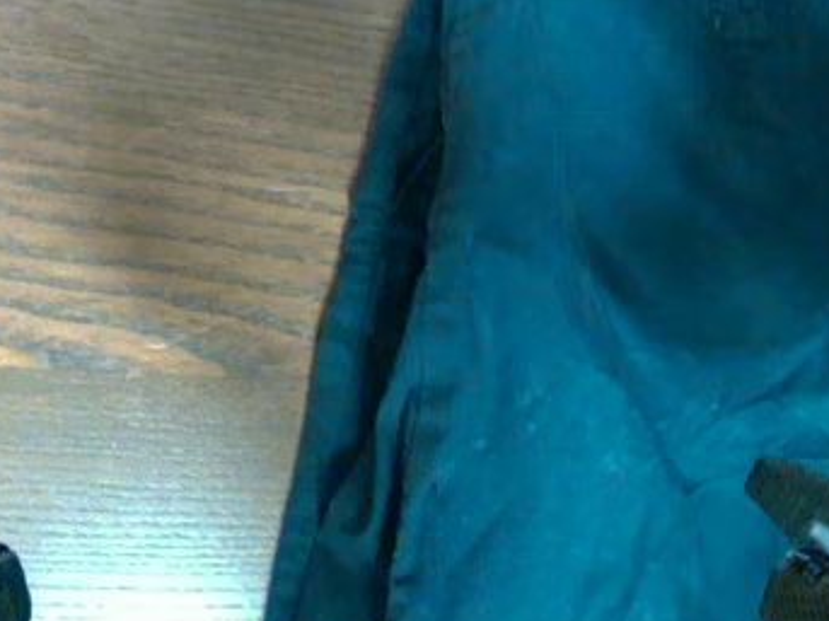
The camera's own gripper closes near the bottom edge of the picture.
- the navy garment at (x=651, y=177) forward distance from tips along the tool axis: 9.2 inches
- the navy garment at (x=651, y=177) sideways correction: 3.9 inches to the right
